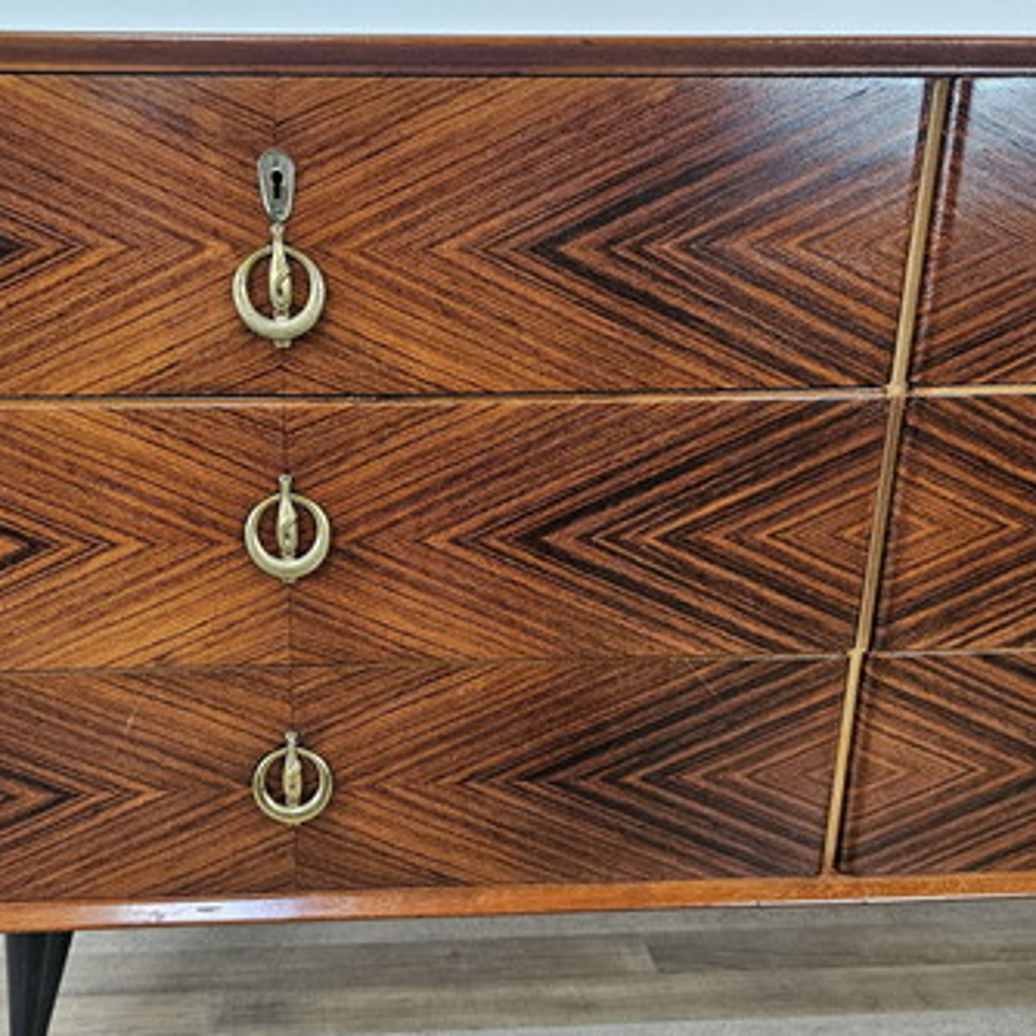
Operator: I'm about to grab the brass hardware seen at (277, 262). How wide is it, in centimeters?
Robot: 4.8
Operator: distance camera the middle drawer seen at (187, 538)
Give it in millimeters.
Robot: 978
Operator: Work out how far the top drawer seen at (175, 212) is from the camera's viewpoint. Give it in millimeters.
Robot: 917
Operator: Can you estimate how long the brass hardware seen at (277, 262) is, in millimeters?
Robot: 125
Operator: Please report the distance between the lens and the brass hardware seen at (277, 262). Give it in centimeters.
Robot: 91.7
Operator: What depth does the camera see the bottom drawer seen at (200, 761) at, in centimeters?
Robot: 103.3
